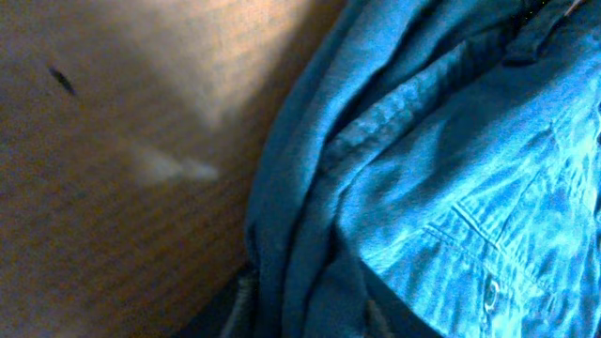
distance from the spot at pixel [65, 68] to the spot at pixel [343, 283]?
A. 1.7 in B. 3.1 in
B.

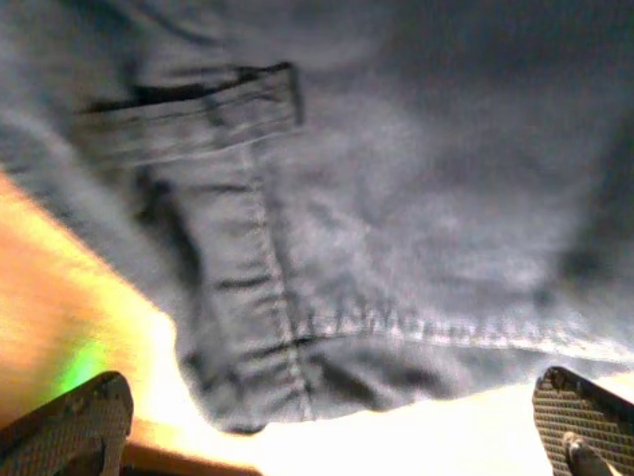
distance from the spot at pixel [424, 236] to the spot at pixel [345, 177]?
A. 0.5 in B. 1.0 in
B.

